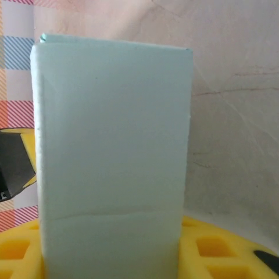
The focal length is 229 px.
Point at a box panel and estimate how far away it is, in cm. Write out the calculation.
Position in the image: (112, 146)
Edge pixels: (36, 156), (186, 156)
Size in pixels = 186 - 36 = 150 px
True size ~ 4.0 cm
Distance = focal length * true size / size in pixels = 229 * 4.0 / 150 = 6.1 cm
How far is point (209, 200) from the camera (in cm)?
11.6
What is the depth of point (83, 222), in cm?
6.2
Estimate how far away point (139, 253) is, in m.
0.066
